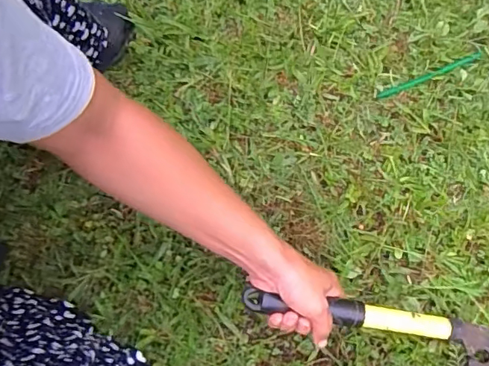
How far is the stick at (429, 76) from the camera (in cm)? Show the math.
Edge pixels: (375, 97), (482, 55)
Actual size ≈ 17.1 cm
Size in the image = sqrt((482 - 375)^2 + (97 - 55)^2) = 115 px
Focal length ≈ 490 px
Distance = focal length * actual size / size in the image = 490 * 17.1 / 115 = 72.9 cm
